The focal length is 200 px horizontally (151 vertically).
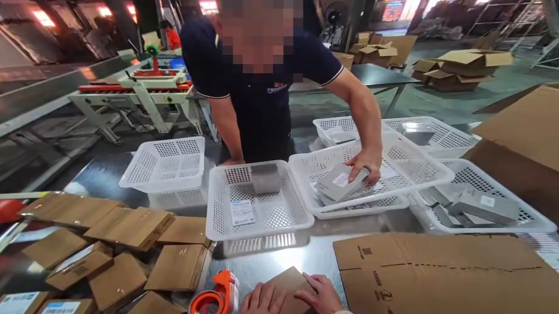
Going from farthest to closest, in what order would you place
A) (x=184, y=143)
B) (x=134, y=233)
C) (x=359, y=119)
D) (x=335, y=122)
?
(x=335, y=122)
(x=184, y=143)
(x=359, y=119)
(x=134, y=233)

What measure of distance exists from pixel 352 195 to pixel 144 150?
99.1 cm

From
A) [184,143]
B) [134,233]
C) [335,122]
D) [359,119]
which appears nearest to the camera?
[134,233]

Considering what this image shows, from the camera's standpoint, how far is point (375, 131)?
659mm

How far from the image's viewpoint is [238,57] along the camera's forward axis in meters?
0.558

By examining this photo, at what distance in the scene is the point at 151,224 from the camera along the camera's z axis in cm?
53.8

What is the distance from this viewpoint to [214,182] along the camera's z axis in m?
0.709

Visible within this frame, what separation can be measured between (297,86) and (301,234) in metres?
2.288

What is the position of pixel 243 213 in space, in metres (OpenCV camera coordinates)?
(-0.133, 0.280, 0.682)

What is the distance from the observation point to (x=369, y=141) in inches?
25.22

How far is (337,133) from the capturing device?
1175mm

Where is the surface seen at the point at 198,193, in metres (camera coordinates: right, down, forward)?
(-0.367, 0.223, 0.845)

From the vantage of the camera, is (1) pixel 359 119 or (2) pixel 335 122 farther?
(2) pixel 335 122

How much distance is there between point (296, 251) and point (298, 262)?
178mm

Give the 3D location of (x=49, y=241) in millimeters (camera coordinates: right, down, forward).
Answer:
(-715, 344, 524)

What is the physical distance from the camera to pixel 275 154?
129.3 centimetres

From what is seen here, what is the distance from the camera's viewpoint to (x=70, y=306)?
365 millimetres

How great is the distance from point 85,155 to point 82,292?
2688 millimetres

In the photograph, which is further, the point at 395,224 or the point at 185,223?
the point at 395,224

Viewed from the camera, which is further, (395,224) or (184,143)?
(184,143)

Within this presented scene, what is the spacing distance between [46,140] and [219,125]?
3209 millimetres

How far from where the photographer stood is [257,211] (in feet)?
2.276

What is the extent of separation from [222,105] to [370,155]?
585mm
